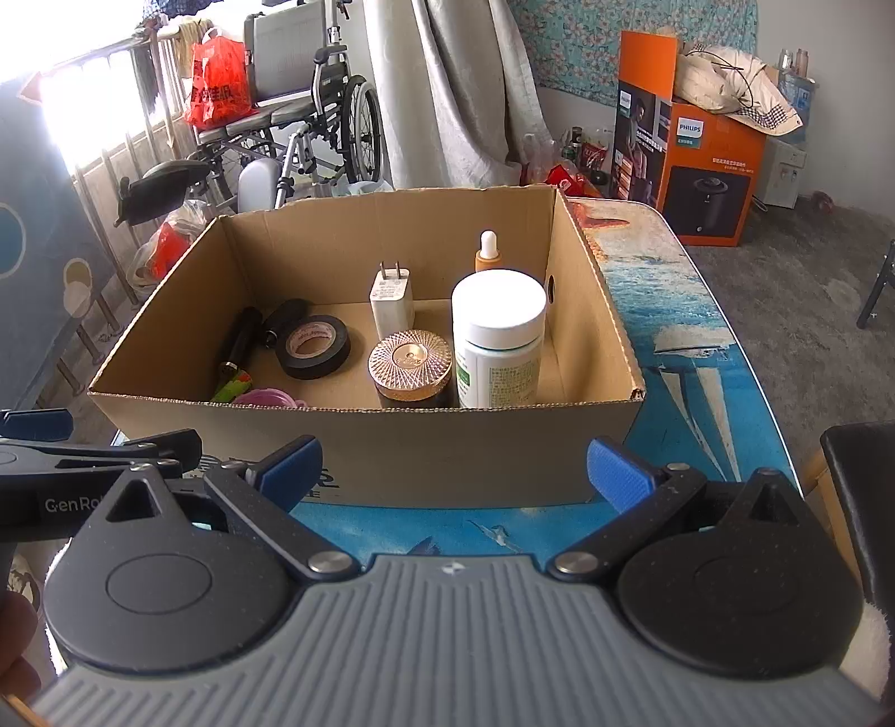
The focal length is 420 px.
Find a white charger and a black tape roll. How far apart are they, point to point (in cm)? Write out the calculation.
White charger: pixel (390, 296), depth ~ 31.8 cm
Black tape roll: pixel (324, 362), depth ~ 31.6 cm
Offset in the image plane ~ 7.3 cm
Depth offset = 31.8 - 31.6 = 0.2 cm
Distance = sqrt(offset in the image plane**2 + depth offset**2) = sqrt(7.3**2 + 0.2**2) = 7.3 cm
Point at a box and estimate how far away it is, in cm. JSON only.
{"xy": [321, 251], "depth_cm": 35.6}
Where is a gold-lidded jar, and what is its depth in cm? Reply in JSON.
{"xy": [408, 364], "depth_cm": 26.3}
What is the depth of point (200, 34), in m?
1.321
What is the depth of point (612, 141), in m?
1.761
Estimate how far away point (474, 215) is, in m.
0.332
